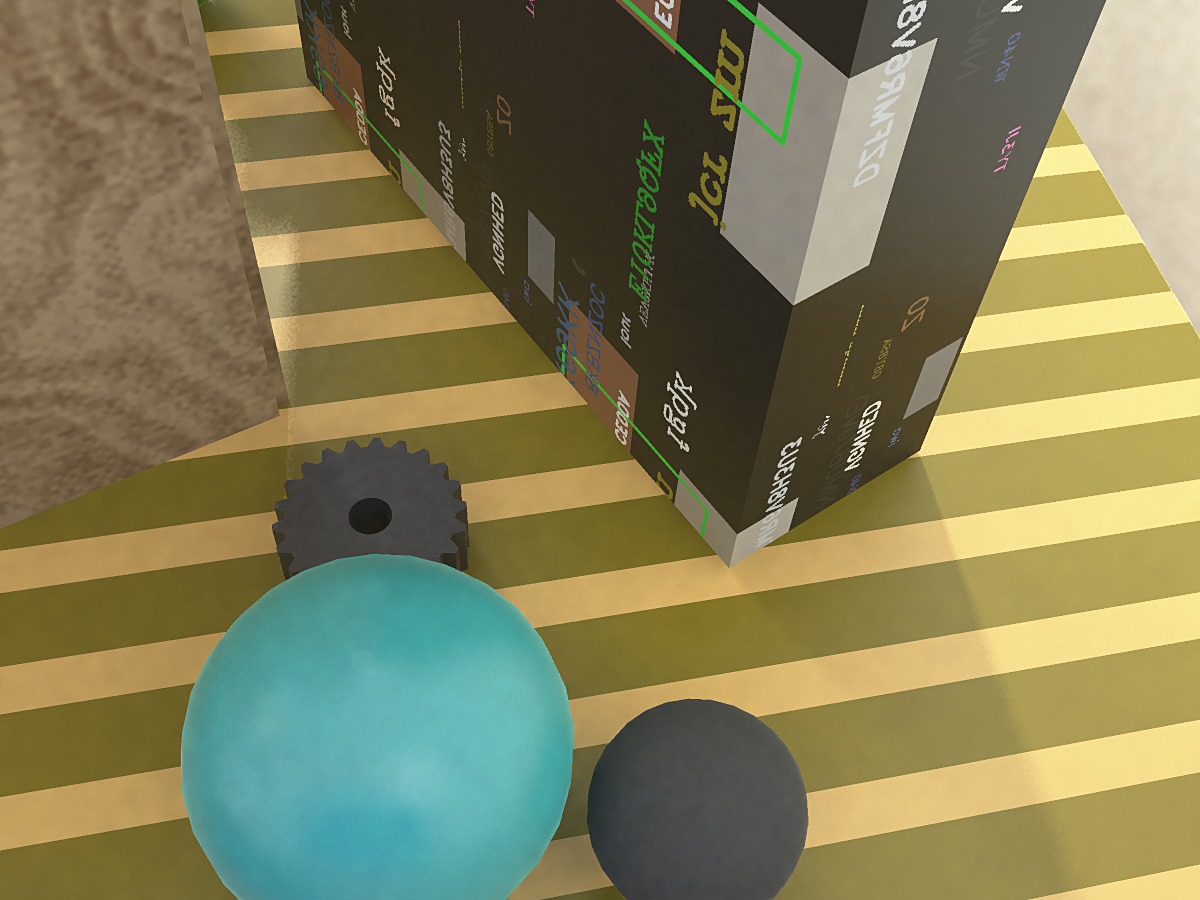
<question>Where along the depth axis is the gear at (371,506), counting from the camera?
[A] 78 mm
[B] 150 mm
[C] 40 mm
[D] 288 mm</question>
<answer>[D] 288 mm</answer>
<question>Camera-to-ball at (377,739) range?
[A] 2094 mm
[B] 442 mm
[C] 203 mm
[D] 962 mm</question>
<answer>[C] 203 mm</answer>
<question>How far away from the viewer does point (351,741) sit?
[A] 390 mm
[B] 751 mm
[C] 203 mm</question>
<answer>[C] 203 mm</answer>
